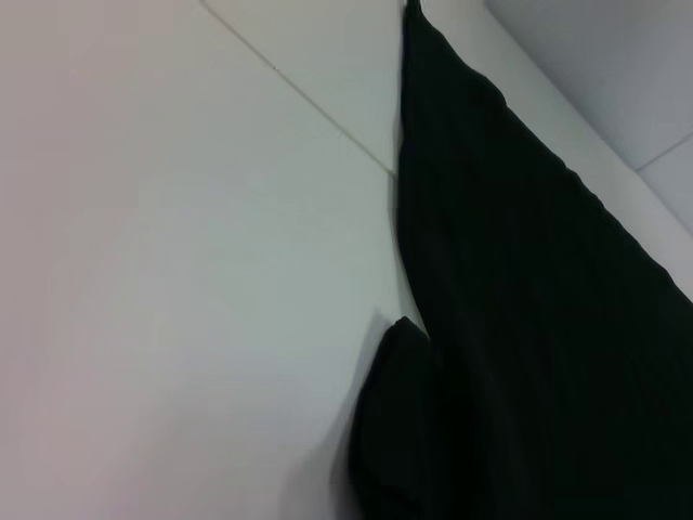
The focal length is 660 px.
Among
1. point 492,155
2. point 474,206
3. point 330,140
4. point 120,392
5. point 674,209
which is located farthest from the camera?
point 674,209

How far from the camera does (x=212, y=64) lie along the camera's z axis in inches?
11.90

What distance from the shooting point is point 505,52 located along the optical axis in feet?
2.589

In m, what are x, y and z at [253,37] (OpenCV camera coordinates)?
(-0.045, -0.119, 0.347)

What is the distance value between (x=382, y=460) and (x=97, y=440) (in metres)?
0.103

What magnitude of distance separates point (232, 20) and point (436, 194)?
15.0 cm

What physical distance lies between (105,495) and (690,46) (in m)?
0.949

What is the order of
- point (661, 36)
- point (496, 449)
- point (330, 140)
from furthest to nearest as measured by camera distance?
1. point (661, 36)
2. point (330, 140)
3. point (496, 449)

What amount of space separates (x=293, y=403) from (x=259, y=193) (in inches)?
3.70

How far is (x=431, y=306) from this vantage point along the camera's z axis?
0.313 meters

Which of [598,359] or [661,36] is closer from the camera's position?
[598,359]

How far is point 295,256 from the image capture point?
267 millimetres

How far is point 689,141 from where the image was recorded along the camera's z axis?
96.1 centimetres

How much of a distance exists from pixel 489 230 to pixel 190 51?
0.221 m

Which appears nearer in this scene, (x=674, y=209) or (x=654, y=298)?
(x=654, y=298)

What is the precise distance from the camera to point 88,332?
179 millimetres

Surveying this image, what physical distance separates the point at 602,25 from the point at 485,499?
2.604ft

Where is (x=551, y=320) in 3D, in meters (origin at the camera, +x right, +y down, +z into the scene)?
(0.134, 0.035, 0.418)

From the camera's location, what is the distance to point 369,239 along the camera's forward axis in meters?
0.319

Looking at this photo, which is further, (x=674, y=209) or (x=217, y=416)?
(x=674, y=209)

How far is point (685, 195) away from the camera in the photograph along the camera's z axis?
1.016 m

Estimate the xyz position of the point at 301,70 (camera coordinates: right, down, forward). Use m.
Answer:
(-0.021, -0.107, 0.365)

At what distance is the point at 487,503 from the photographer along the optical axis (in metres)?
0.247
